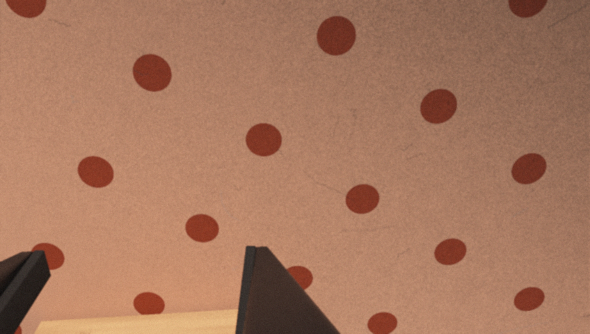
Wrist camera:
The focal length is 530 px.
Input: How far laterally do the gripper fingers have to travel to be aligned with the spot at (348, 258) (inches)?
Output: Just about 1.7 in right.
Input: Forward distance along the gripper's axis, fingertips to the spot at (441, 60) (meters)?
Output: Something like 0.028 m.
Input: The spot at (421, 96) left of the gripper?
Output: no
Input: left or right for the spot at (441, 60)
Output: Confirmed: right.
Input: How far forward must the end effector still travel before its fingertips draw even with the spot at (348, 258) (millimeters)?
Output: Around 27 mm forward.
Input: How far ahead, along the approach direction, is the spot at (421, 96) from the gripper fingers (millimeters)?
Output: 28 mm more.
